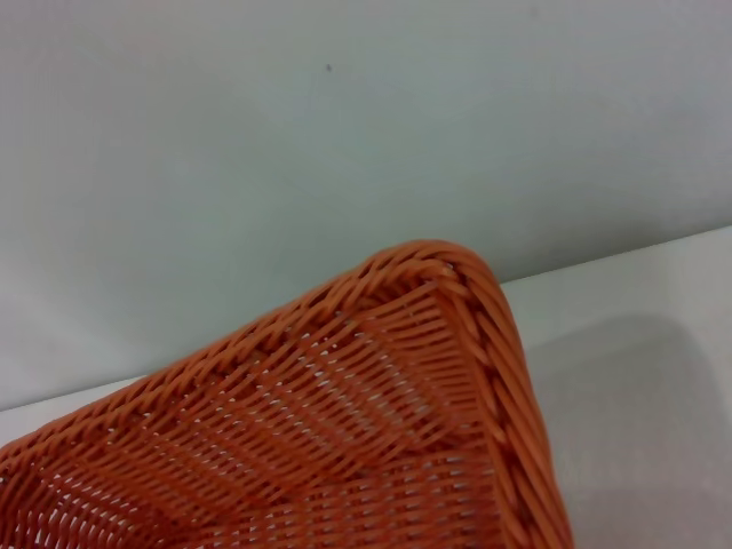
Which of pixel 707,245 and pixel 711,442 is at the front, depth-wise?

pixel 711,442

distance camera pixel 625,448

approx. 31.6cm

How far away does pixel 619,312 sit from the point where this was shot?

approx. 36.3cm

